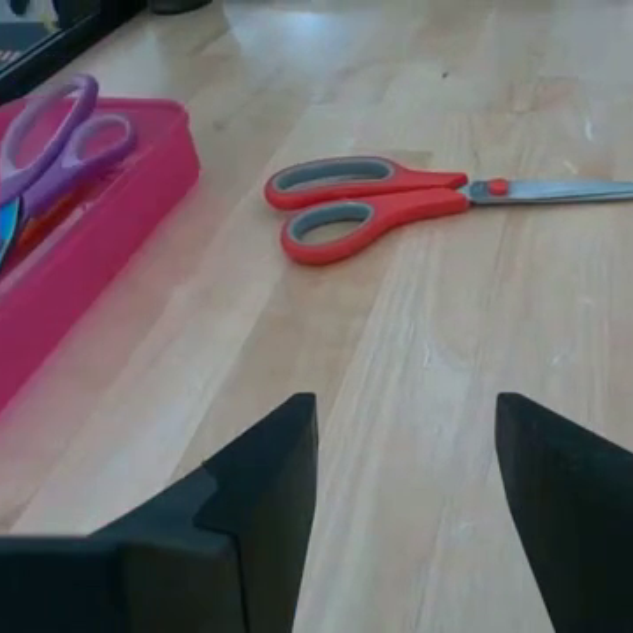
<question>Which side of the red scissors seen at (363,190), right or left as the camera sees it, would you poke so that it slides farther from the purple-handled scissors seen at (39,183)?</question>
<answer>left</answer>
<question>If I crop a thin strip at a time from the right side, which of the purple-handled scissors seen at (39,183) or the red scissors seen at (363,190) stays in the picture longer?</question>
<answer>the purple-handled scissors</answer>
